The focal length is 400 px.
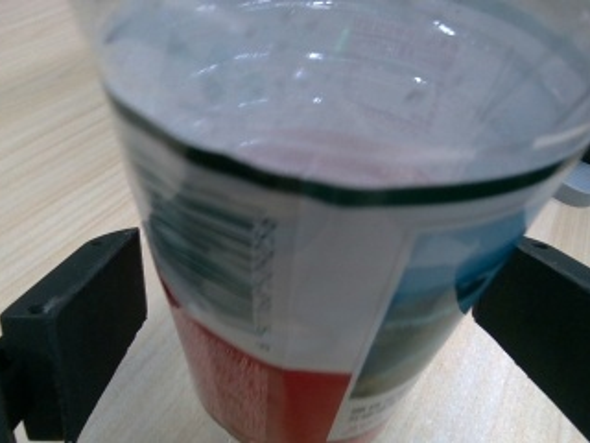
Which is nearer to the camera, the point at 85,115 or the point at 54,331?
the point at 54,331

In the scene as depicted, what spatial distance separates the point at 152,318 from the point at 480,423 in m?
0.128

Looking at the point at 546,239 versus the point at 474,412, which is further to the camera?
the point at 546,239

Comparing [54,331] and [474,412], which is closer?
[54,331]

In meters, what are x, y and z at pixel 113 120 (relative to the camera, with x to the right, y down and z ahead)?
(-0.109, -0.061, 0.234)

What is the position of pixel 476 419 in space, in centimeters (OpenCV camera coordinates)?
(6.4, 7.0, 14.4)

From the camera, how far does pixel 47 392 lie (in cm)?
6.2

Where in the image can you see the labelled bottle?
[299,240]

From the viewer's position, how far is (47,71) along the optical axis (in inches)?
10.82

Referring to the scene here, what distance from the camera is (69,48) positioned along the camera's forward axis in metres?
0.297

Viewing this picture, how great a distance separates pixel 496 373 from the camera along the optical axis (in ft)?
0.511

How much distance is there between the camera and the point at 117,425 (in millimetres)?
131

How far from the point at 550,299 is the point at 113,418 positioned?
0.134 metres

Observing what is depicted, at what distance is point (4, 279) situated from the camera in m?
0.163

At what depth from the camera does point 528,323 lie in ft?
0.277

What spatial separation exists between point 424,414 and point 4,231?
0.197 meters

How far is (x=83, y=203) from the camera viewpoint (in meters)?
0.195
